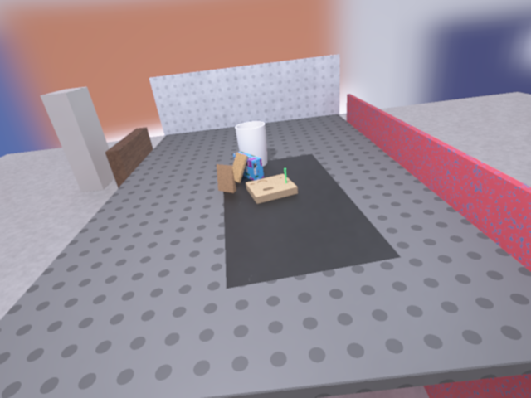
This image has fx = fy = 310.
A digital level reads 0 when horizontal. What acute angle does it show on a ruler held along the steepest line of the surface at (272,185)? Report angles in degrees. 4 degrees
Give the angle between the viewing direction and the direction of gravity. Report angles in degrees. 63 degrees
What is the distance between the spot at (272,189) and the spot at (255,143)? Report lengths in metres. 0.263 metres
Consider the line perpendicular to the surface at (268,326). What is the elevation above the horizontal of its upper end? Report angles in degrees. 90 degrees
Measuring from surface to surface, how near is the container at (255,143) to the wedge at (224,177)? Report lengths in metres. 0.176 metres
